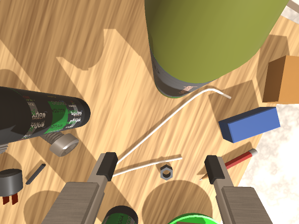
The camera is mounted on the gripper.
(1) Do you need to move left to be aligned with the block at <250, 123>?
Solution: nope
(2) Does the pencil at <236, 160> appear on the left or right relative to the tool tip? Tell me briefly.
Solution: My answer: right.
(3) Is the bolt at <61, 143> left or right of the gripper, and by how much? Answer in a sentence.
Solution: It comes to 13.2 centimetres left.
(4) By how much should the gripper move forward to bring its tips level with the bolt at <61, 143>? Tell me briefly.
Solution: 3.4 centimetres along the approach axis.
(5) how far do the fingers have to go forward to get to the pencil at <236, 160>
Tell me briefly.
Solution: Approximately 4.2 centimetres.
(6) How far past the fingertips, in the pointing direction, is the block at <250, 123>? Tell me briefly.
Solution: Around 5.9 centimetres to go.
